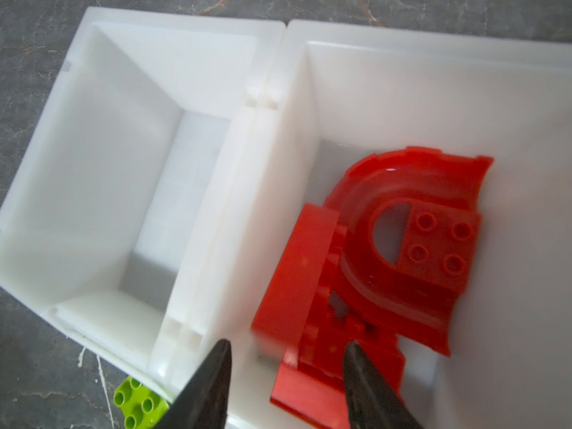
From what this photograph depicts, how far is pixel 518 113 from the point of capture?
91 millimetres

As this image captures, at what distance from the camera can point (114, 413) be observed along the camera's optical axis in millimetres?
176

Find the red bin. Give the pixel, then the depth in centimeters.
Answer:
(516,111), 9.1 centimeters

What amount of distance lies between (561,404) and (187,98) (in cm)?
22.6

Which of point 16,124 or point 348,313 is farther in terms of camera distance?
point 16,124

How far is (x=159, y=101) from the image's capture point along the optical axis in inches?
7.06

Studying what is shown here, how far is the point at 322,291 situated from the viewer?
0.116 metres

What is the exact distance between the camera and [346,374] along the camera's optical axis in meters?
0.097

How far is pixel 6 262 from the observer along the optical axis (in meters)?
0.124

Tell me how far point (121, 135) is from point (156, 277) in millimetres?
97

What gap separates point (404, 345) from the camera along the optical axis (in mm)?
136

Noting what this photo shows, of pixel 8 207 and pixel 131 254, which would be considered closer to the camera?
pixel 8 207

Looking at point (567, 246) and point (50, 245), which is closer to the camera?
point (567, 246)

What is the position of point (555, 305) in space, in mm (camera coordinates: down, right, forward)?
(27, 85, 74)

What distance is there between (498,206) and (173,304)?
0.492 ft

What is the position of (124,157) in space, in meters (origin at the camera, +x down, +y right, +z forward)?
(-0.037, -0.110, 0.166)

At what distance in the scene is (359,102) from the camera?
0.116 meters

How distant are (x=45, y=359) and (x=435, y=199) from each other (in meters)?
0.309
